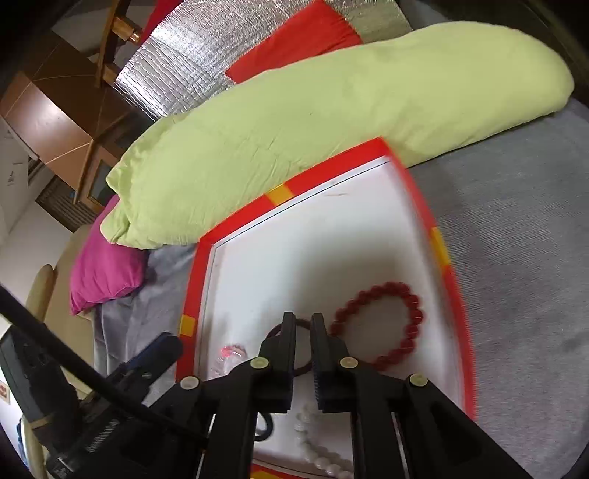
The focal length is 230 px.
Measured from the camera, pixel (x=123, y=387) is 87mm away.
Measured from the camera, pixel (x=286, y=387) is 73mm away.
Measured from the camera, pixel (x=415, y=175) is 182mm away.
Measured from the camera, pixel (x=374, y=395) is 61mm away.
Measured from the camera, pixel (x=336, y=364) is 79mm away.
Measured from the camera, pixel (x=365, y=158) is 193mm away.
